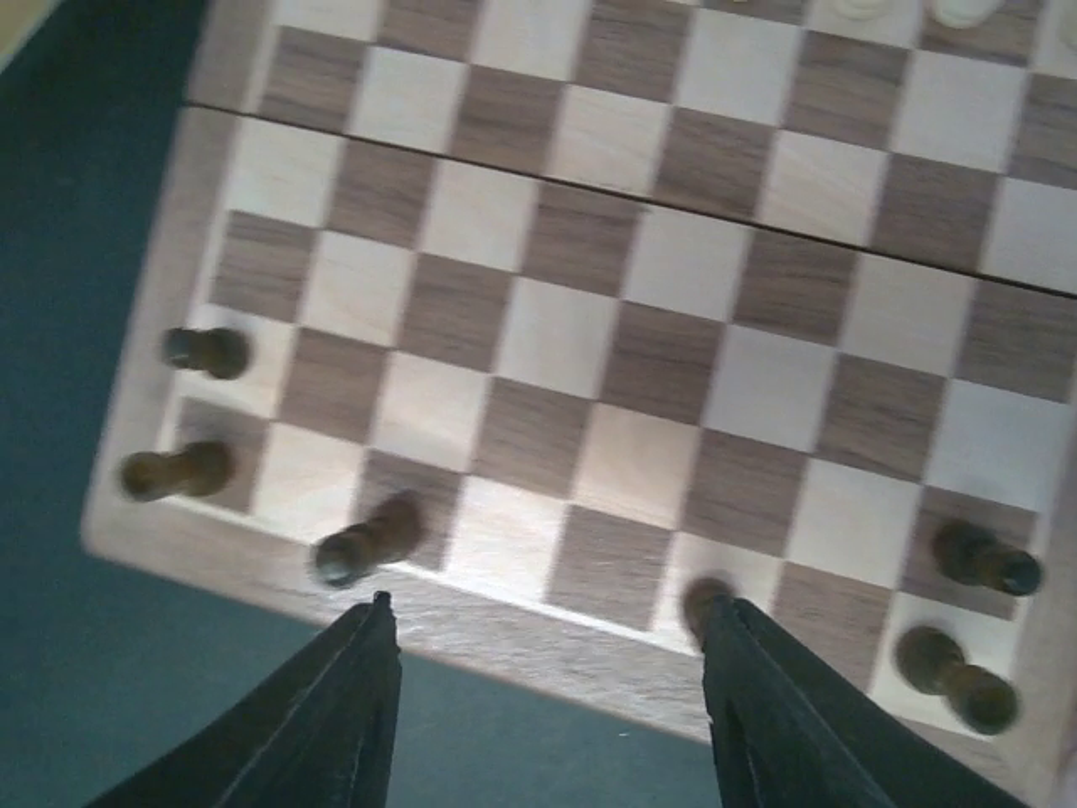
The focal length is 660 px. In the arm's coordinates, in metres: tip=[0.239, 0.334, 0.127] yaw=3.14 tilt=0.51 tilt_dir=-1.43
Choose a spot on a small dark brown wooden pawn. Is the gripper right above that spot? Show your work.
Small dark brown wooden pawn: at (970, 554)
Where the gripper would land: (574, 539)
Error right in the image ≈ 0.099 m
Error up in the image ≈ -0.001 m
Image right, in the arm's axes = (cos(yaw), sin(yaw)) = (cos(3.14), sin(3.14)) = (-1.000, 0.002)
Image up, in the arm's axes = (-sin(yaw), cos(yaw)) = (-0.002, -1.000)
Move = error right × image right + error up × image up = 0.099 × (-1.000, 0.002) + (-0.001) × (-0.002, -1.000) = (-0.099, 0.001) m
Goal = tip + move = (0.239, 0.334) + (-0.099, 0.001) = (0.140, 0.335) m
Distance to move = √((-0.099)² + 0.001²) = 0.099 m
Lined up (within 0.02 m)? 0.099 ≥ 0.02, so no
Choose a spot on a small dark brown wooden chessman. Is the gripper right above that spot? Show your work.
Small dark brown wooden chessman: at (933, 665)
Where the gripper would land: (574, 539)
Error right in the image ≈ 0.091 m
Error up in the image ≈ -0.029 m
Image right, in the arm's axes = (cos(yaw), sin(yaw)) = (cos(3.14), sin(3.14)) = (-1.000, 0.002)
Image up, in the arm's axes = (-sin(yaw), cos(yaw)) = (-0.002, -1.000)
Move = error right × image right + error up × image up = 0.091 × (-1.000, 0.002) + (-0.029) × (-0.002, -1.000) = (-0.091, 0.029) m
Goal = tip + move = (0.239, 0.334) + (-0.091, 0.029) = (0.148, 0.363) m
Distance to move = √((-0.091)² + 0.029²) = 0.096 m
Lined up (within 0.02 m)? 0.096 ≥ 0.02, so no
